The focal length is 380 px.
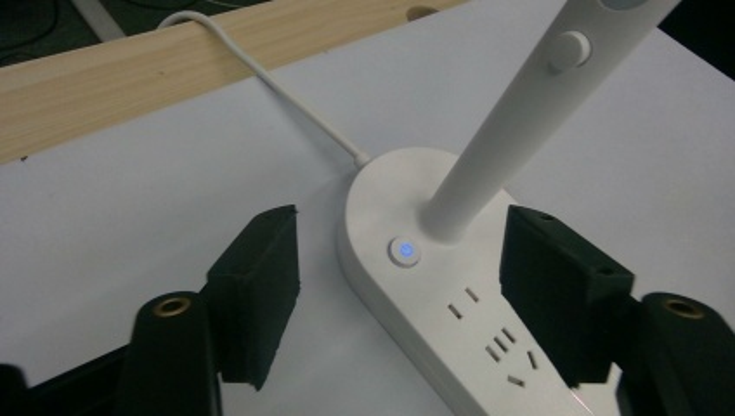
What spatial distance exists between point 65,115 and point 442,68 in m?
0.27

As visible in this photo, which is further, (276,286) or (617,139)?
(617,139)

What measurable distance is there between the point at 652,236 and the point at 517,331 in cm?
16.7

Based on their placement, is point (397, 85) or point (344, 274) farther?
point (397, 85)

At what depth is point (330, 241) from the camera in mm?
212

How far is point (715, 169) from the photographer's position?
321mm

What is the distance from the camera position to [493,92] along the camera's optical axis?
30.7cm

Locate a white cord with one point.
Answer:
(278,91)

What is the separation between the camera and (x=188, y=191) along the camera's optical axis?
0.21 metres

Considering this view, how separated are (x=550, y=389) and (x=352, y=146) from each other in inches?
6.26

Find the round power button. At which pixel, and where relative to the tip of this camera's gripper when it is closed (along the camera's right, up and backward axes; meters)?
[404,250], offset (0.008, -0.013, -0.068)

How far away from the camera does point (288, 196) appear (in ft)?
0.72

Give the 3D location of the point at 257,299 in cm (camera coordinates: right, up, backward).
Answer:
(-2.1, -1.7, -7.1)

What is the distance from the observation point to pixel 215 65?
287 millimetres

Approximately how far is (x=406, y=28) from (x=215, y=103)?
0.18 meters

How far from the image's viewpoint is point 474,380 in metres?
0.16

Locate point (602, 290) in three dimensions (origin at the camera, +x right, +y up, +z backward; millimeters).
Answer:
(44, -15, -70)

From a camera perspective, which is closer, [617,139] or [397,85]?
[397,85]

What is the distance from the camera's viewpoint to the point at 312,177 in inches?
9.06
